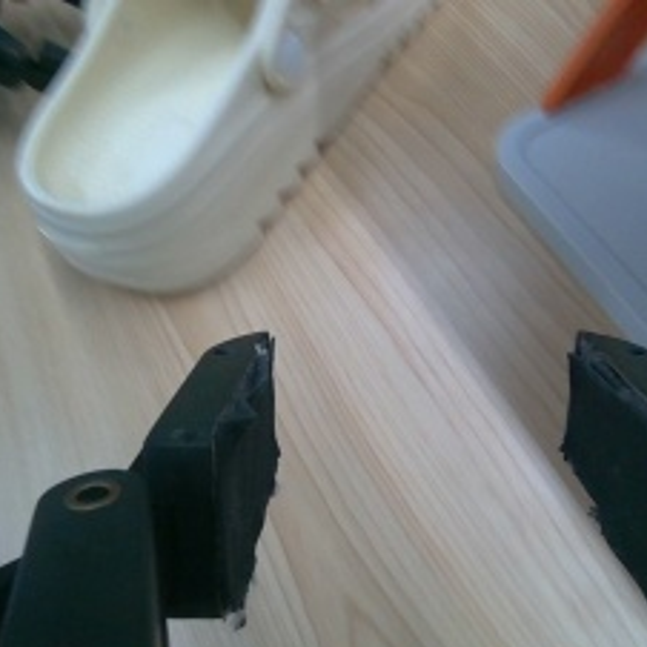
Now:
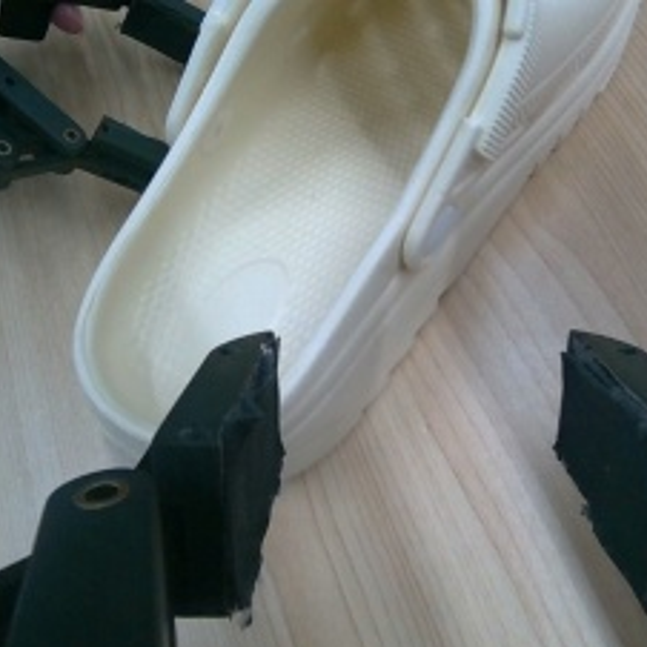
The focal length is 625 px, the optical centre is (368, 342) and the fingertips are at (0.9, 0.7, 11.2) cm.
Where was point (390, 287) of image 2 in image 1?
[257, 106]
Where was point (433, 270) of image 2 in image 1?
[302, 107]
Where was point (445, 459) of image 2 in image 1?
[351, 285]
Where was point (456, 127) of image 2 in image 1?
out of view
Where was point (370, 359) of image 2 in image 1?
[250, 174]
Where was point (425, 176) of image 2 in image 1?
[269, 7]
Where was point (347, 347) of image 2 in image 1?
[221, 151]
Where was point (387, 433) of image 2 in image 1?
[288, 255]
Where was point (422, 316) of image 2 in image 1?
[300, 152]
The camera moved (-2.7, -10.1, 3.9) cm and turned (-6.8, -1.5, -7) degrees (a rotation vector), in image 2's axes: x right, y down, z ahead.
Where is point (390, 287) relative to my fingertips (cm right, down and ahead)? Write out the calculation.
In image 1: (257, 106)
Lens distortion: small
Without the rotation = (257, 106) rotated by (6.8, 1.5, 7) degrees = (304, 6)
Shift in y = 6 − 287 = -281 px
Pixels from centre = 6 − 342 = -336 px
Depth = (focal length × move down − pixels from centre × move ahead) ÷ shift = (625 × (-10.1) − (-336) × 3.9) ÷ (-281) = (-6312.5 − (-1310.4)) ÷ (-281) = -5002.1 ÷ (-281) = 17.8 cm
Right of the camera = (x − centre x) × depth ÷ focal length = (390 − 368) × 17.8 ÷ 625 = 0.6 cm
Down from the camera = (y − centre y) × depth ÷ focal length = (287 − 342) × 17.8 ÷ 625 = -1.6 cm
Offset = (right, down, depth) − fingertips = (0.6, -1.6, 17.8) − (0.9, 0.7, 11.2) = (-0.3, -2.3, 6.6) cm
If I closed now, would that point be between the fingertips? no
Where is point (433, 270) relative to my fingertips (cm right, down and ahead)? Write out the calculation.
In image 1: (302, 107)
Lens distortion: small
Without the rotation = (302, 107) rotated by (6.8, 1.5, 7) degrees = (351, 13)
Shift in y = 13 − 270 = -257 px
Pixels from centre = 13 − 342 = -329 px
Depth = (focal length × move down − pixels from centre × move ahead) ÷ shift = (625 × (-10.1) − (-329) × 3.9) ÷ (-257) = (-6312.5 − (-1283.1)) ÷ (-257) = -5029.4 ÷ (-257) = 19.6 cm
Right of the camera = (x − centre x) × depth ÷ focal length = (433 − 368) × 19.6 ÷ 625 = 2.0 cm
Down from the camera = (y − centre y) × depth ÷ focal length = (270 − 342) × 19.6 ÷ 625 = -2.3 cm
Offset = (right, down, depth) − fingertips = (2.0, -2.3, 19.6) − (0.9, 0.7, 11.2) = (1.1, -3.0, 8.4) cm
If I closed now, would that point be between the fingertips? no
